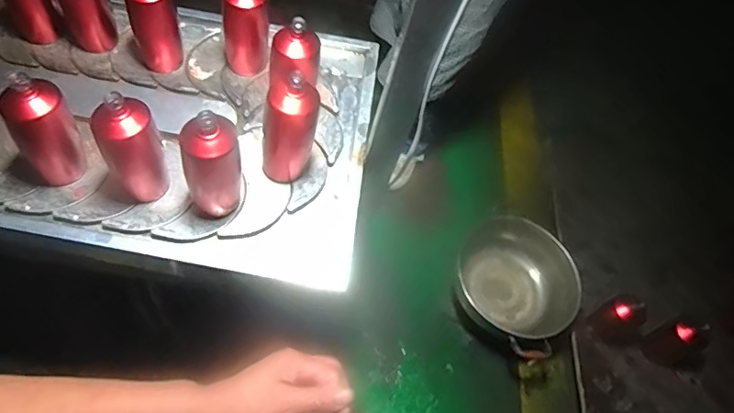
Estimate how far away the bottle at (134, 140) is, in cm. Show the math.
Edges: (110, 93), (152, 202)
Actual size ≈ 17.5 cm
Apparent size = √((152 − 110)² + (202 − 93)²) = 117 px
Focal length ≈ 510 px
Depth = focal length × actual size ÷ apparent size = 510 × 17.5 ÷ 117 = 76.3 cm
